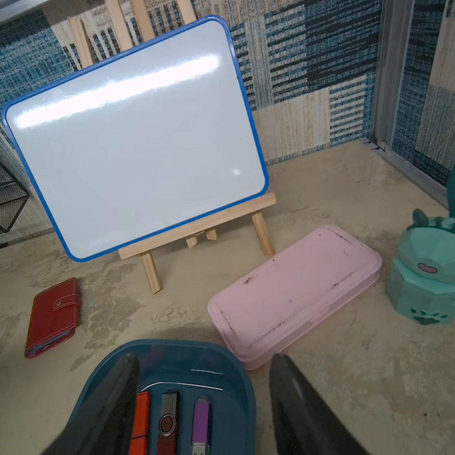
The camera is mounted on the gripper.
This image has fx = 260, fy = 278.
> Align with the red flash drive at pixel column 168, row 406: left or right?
Left
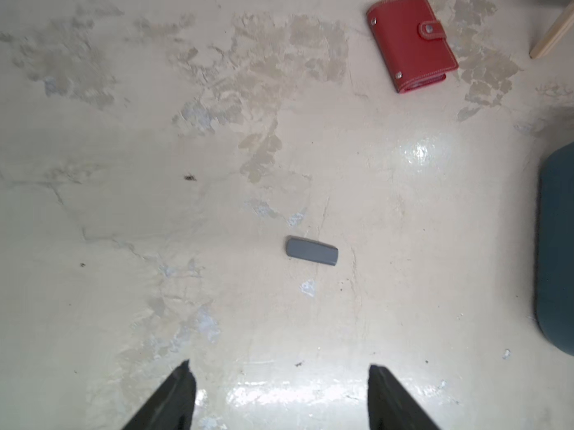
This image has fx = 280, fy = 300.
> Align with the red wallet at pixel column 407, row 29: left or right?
Right
